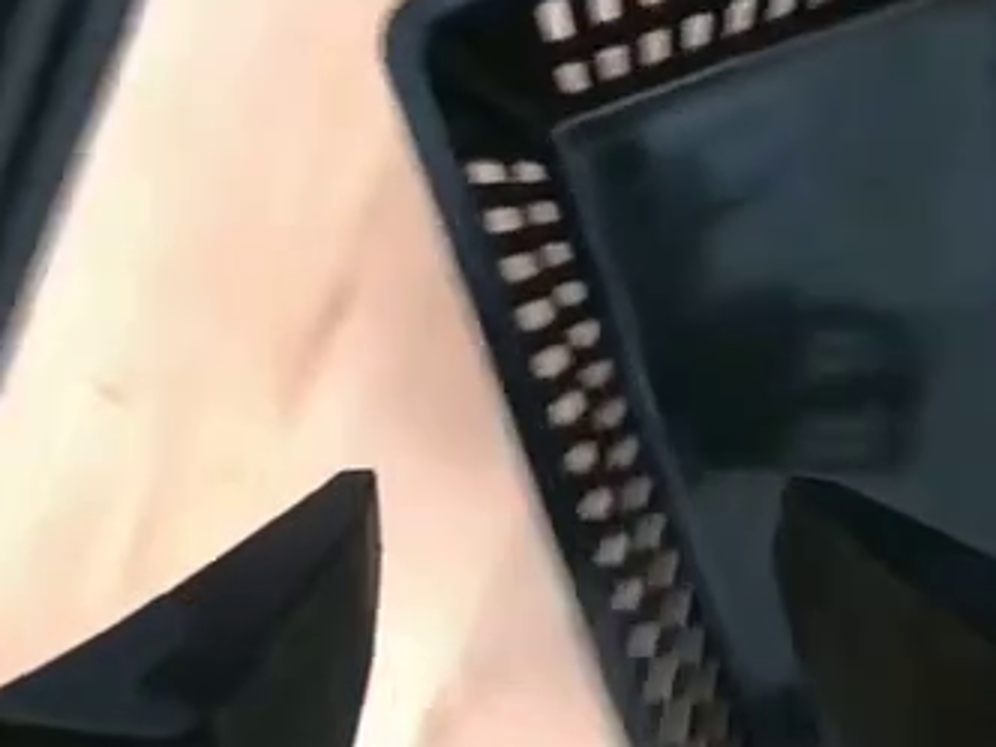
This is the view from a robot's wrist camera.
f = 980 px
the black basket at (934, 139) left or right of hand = right
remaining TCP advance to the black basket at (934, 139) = 2.7 inches
